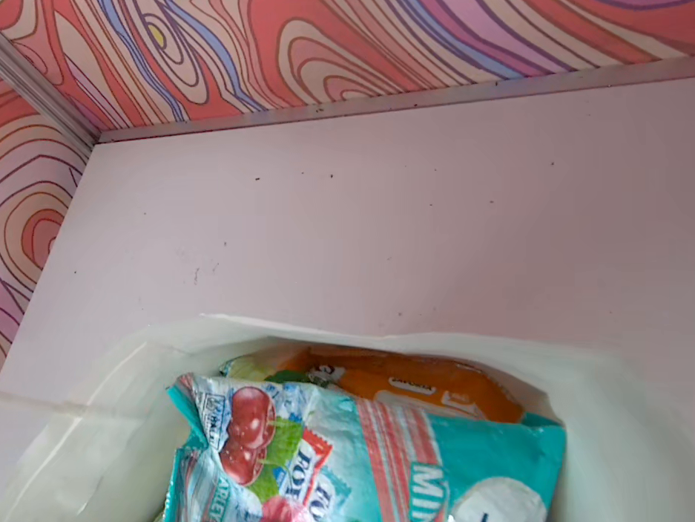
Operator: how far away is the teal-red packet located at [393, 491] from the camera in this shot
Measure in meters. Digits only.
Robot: 0.19
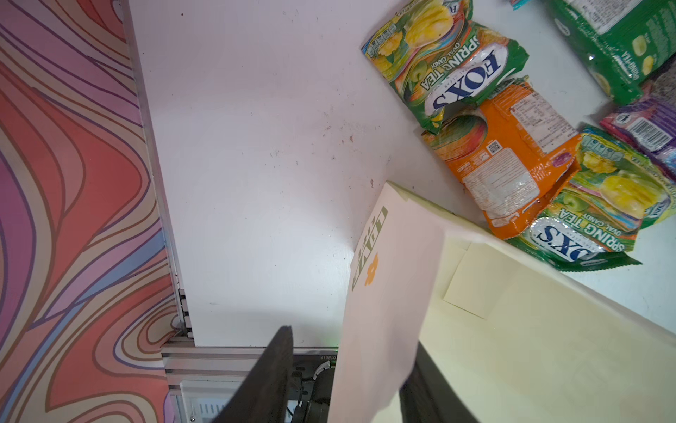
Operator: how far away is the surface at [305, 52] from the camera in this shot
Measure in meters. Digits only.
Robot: 0.32
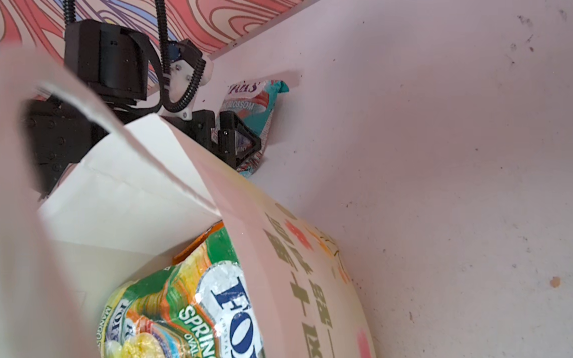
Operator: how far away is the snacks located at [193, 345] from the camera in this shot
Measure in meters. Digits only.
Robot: 0.20
